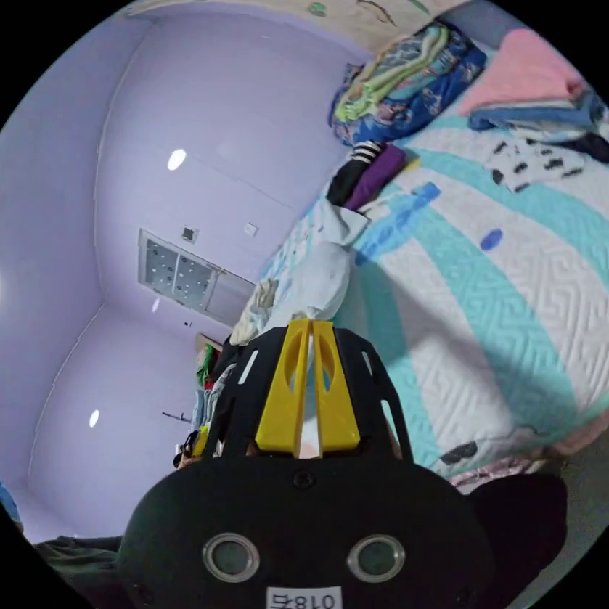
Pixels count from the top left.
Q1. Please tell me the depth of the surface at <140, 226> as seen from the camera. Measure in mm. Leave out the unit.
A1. 1722

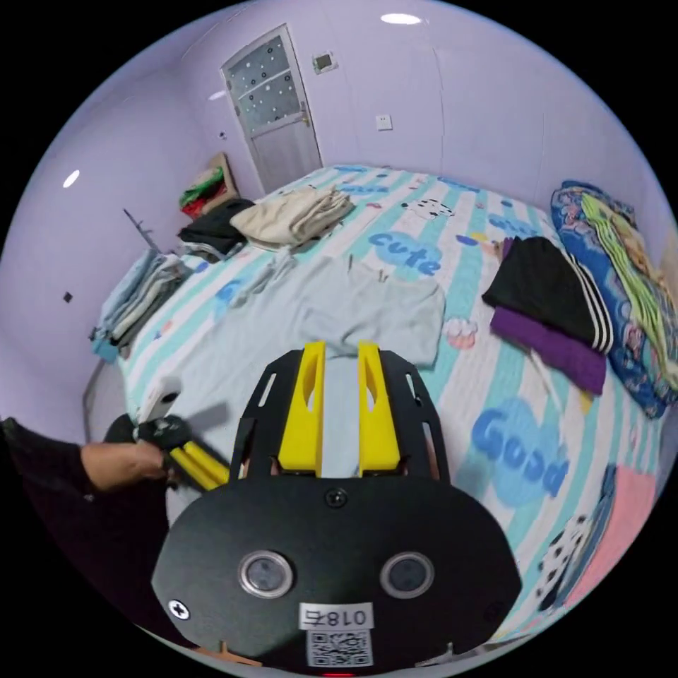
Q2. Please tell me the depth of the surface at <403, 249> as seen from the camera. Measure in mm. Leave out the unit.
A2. 503

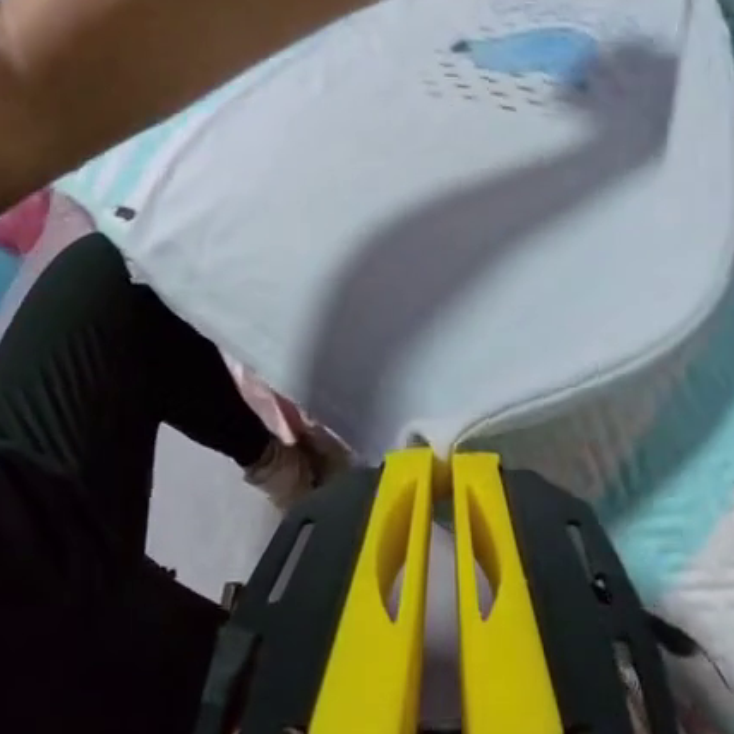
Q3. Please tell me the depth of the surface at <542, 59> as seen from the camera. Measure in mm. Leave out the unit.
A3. 389

